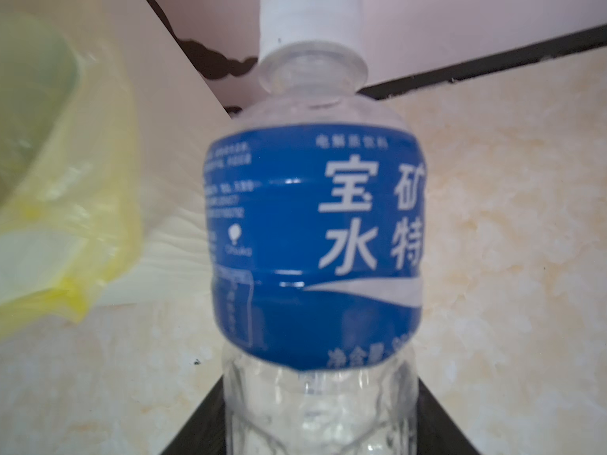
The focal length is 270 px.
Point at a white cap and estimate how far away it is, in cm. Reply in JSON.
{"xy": [293, 20], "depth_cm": 6.6}
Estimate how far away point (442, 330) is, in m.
0.275
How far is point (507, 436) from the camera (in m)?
0.244
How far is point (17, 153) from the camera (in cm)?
10.2
